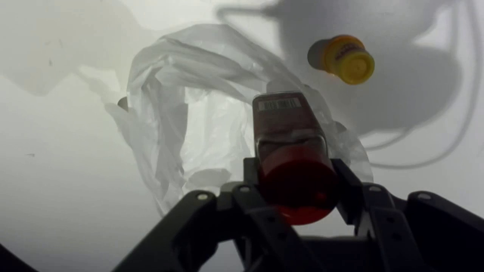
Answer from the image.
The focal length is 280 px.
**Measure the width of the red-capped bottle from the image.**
Around 36 mm, I'd say.

